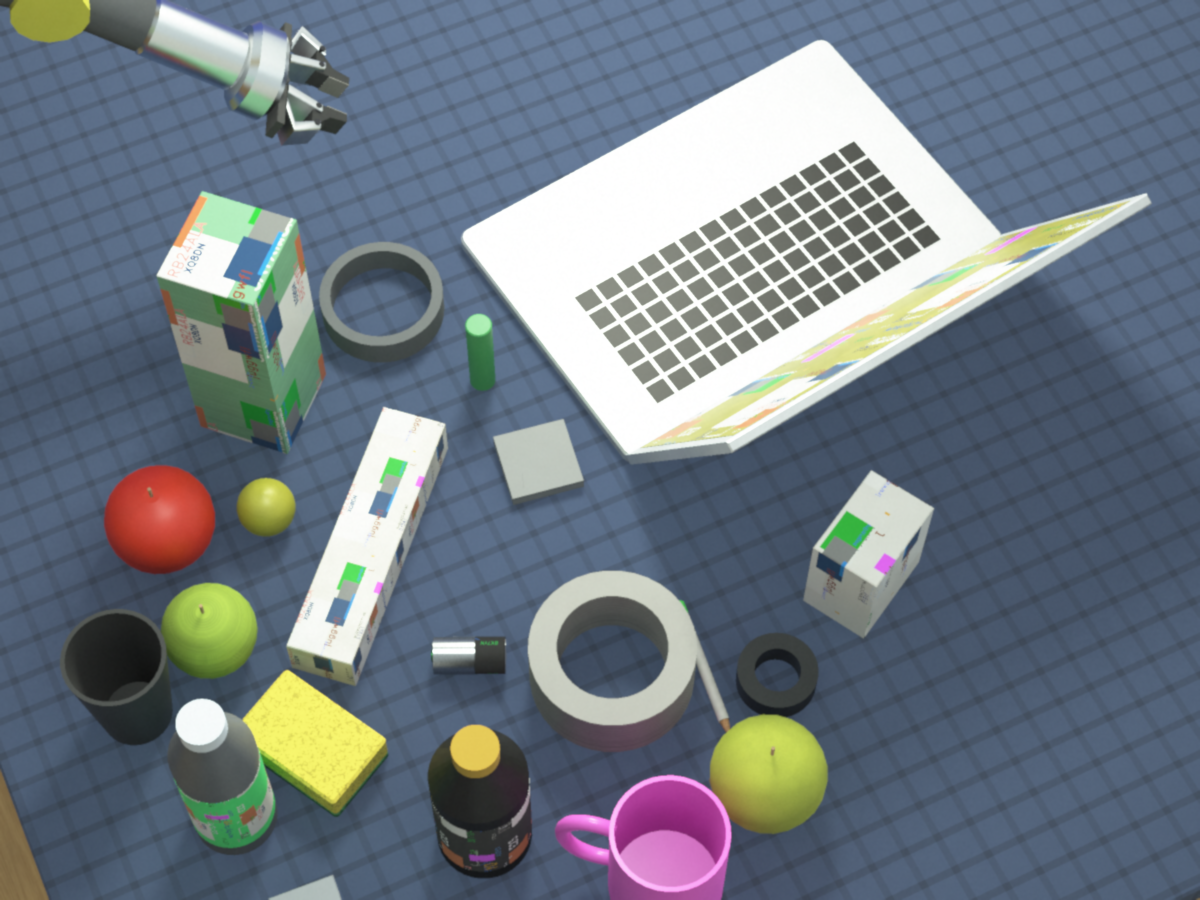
- estimated depth of the battery @ column 469, row 655 (meters): 1.60
- range to the laptop @ column 752, row 259 (meters): 1.77
- camera-to-point column 490, row 576 distance (meters): 1.66
- depth reading for the bottle @ column 221, row 778 (meters): 1.45
- point column 294, row 526 depth estimate (meters): 1.68
- dist the laptop @ column 752, row 259 to point column 808, row 614 (meters): 0.29
